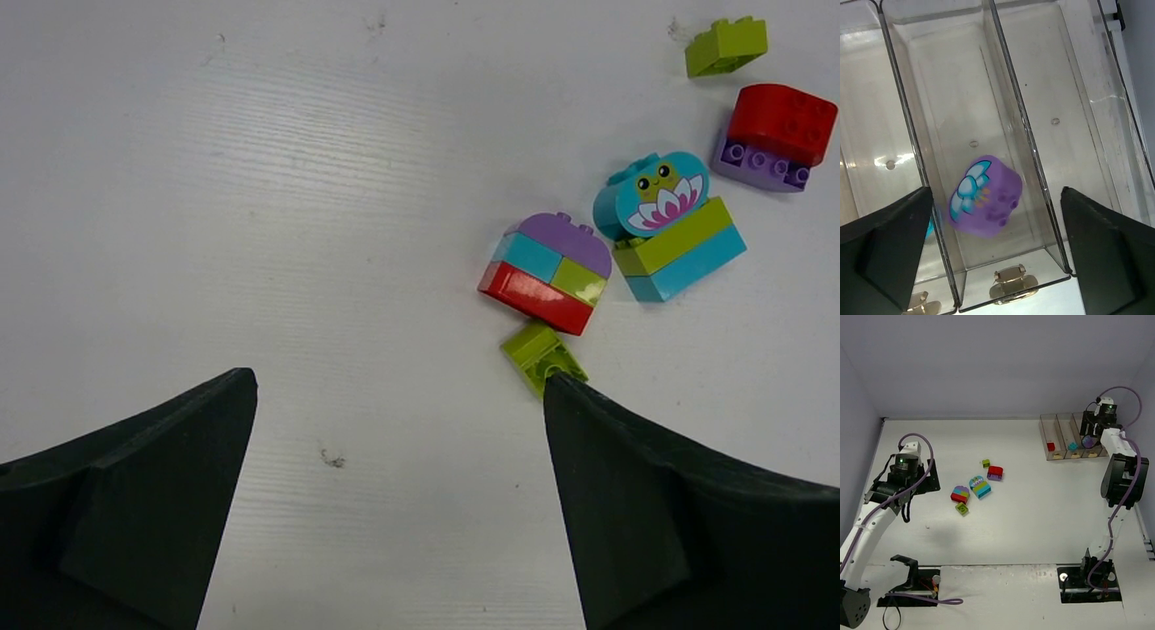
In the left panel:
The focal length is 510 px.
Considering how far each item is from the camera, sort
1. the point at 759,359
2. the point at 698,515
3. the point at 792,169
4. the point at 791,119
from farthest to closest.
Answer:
the point at 759,359
the point at 792,169
the point at 791,119
the point at 698,515

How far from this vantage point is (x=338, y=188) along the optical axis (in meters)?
0.313

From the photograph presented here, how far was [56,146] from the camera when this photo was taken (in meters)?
0.296

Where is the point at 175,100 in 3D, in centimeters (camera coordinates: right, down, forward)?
(-14.2, -13.2, 30.1)

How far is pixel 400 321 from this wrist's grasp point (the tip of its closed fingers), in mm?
174

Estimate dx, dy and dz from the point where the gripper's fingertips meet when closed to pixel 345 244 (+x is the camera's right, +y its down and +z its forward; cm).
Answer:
(-3.7, -6.5, 16.7)

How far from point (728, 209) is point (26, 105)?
439 mm

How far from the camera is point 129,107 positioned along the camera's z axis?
298 millimetres

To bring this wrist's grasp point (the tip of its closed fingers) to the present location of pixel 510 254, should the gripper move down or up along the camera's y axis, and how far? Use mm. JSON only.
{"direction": "up", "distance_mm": 56}

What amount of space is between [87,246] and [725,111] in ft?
1.349

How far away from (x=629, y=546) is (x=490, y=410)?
9.59 inches

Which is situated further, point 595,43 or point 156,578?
point 595,43

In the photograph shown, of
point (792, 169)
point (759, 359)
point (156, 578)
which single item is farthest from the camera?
point (759, 359)

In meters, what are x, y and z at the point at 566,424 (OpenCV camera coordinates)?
(0.037, 0.025, 0.127)

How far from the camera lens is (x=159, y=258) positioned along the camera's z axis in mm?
306

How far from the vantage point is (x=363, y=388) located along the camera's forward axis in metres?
0.323

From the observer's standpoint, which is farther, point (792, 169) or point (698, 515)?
point (792, 169)

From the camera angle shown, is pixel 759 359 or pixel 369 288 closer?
pixel 369 288

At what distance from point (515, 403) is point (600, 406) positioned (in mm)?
226

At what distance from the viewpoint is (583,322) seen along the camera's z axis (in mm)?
303

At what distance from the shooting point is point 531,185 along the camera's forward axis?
32.5 centimetres

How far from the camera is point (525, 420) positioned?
1.100 ft

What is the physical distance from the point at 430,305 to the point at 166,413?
22.9 centimetres

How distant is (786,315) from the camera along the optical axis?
1.142 ft

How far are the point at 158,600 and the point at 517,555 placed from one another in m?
0.292

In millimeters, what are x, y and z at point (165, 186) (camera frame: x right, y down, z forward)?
(-149, -81, 303)

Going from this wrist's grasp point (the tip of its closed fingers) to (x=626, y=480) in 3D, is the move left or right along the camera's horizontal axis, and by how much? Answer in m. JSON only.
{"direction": "right", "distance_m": 0.043}
